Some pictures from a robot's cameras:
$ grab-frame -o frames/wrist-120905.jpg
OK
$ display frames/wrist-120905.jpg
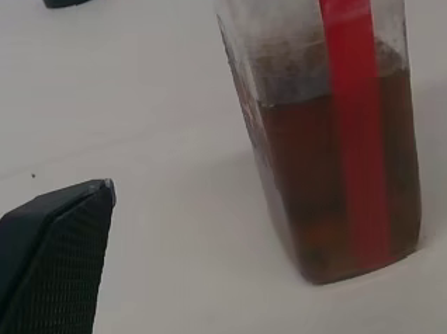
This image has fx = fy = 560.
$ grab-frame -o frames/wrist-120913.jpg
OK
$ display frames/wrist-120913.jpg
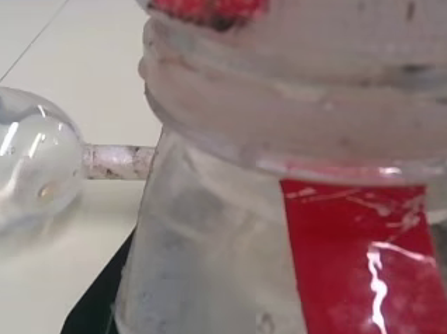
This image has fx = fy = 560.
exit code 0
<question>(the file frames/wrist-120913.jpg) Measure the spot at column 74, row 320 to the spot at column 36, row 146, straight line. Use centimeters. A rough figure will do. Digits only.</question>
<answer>20</answer>
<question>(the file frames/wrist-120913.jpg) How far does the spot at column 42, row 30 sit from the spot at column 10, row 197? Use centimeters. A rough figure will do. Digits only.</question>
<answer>29</answer>
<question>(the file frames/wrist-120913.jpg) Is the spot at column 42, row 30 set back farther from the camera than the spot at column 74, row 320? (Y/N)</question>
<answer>Y</answer>
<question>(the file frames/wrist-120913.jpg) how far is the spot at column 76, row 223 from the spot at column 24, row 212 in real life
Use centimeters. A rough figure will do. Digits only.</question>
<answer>3</answer>
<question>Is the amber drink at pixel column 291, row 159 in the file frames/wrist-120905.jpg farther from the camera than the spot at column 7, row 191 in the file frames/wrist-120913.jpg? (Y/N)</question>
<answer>N</answer>
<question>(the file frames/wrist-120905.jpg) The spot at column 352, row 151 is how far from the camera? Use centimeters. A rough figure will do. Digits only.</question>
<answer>15</answer>
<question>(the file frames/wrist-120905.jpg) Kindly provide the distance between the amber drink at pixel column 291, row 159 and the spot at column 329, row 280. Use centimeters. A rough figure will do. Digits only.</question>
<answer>5</answer>
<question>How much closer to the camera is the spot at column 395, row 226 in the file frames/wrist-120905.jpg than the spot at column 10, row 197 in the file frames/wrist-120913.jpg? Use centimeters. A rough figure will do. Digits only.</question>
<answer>9</answer>
